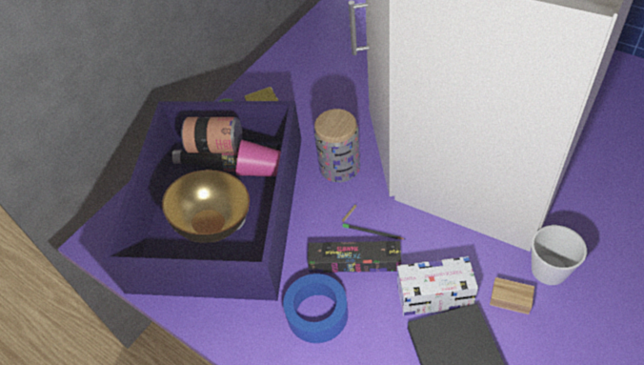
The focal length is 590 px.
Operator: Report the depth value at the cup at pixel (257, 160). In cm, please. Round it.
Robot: 118 cm.
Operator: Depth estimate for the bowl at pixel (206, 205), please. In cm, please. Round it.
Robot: 115 cm.
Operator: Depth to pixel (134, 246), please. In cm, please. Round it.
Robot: 115 cm.
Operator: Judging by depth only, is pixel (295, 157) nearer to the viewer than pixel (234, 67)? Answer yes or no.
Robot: Yes.
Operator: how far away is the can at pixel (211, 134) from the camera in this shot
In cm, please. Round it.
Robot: 119 cm.
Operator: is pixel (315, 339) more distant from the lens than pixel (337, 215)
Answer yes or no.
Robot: No.
